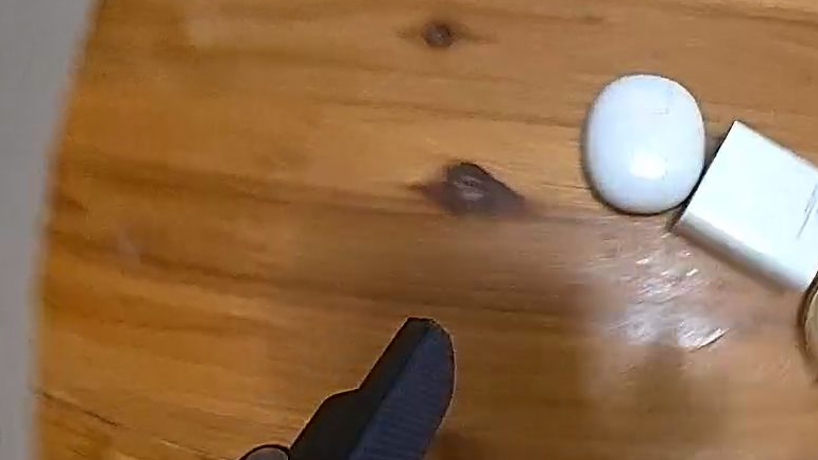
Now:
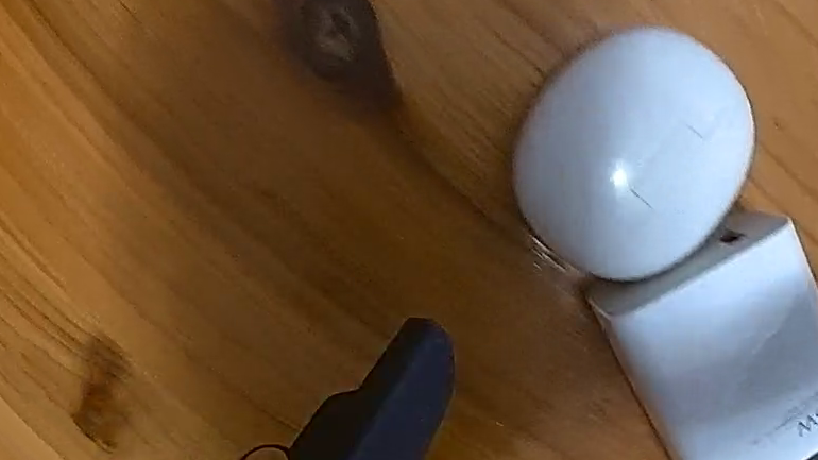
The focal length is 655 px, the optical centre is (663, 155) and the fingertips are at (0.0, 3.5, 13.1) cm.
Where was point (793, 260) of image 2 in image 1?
[744, 138]
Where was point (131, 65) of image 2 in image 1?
[367, 273]
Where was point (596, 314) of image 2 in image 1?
[679, 232]
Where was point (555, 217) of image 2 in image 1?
[626, 198]
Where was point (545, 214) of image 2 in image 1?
[621, 200]
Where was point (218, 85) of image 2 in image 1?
[423, 252]
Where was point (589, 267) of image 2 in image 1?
[658, 210]
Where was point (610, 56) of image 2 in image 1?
[598, 109]
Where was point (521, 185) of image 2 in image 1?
[605, 196]
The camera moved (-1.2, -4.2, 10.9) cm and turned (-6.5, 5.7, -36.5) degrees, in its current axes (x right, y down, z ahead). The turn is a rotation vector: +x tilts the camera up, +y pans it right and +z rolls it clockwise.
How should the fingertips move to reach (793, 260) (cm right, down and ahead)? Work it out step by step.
In image 1: (744, 138)
Lens distortion: small
Without the rotation = (744, 138) rotated by (6.5, -5.7, 36.5) degrees = (700, 100)
Parallax in y = 100 - 260 = -160 px
Pixels from centre = 100 - 155 = -55 px
Depth = (focal length * move down - pixels from centre * move ahead) / parallax = (655 * (-4.2) - (-55) * 10.9) / (-160) = (-2751 - (-599.5)) / (-160) = -2151.5 / (-160) = 13.4 cm
Right of the camera = (x - centre x) * depth / focal length = (793 - 663) * 13.4 / 655 = 2.7 cm
Down from the camera = (y - centre y) * depth / focal length = (260 - 155) * 13.4 / 655 = 2.1 cm
Offset = (right, down, depth) - fingertips = (2.7, 2.1, 13.4) - (0.0, 3.5, 13.1) = (2.7, -1.4, 0.3) cm
Is that point where the fingertips would close? maybe
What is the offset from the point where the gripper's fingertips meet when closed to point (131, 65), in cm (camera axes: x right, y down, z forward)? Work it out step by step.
In image 1: (367, 273)
Lens distortion: too large to triangulate
Depth ≈ 11.2 cm
Right of the camera ≈ -12.2 cm
Down from the camera ≈ -2.1 cm
Offset = (right, down, depth) - fingertips = (-12.2, -2.1, 11.2) - (0.0, 3.5, 13.1) = (-12.2, -5.6, -1.9) cm
Is that point where the fingertips would close? no
